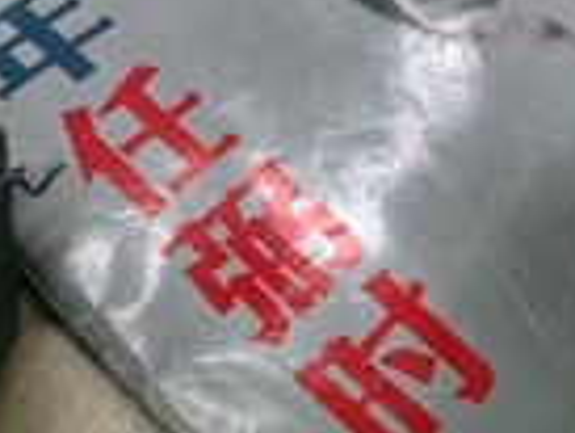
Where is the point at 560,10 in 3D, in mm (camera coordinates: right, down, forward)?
(37, -28, 123)

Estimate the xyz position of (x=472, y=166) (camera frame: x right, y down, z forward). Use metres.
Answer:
(0.022, -0.006, 0.113)

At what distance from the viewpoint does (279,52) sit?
0.382 feet

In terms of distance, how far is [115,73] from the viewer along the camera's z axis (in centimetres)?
11.3

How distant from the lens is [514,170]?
0.113 m

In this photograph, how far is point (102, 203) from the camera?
105 mm

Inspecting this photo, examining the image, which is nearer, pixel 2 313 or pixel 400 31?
pixel 2 313

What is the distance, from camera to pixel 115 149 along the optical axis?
4.27 inches

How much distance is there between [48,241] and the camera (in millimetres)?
103

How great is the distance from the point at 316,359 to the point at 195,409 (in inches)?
0.56

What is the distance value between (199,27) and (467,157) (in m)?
0.038

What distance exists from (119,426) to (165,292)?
0.049ft

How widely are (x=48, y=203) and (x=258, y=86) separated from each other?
30mm

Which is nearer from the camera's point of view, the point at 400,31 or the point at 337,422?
the point at 337,422

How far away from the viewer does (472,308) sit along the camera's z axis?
0.346 ft

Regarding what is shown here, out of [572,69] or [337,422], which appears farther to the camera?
[572,69]

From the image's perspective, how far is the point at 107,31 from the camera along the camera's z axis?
4.54 inches
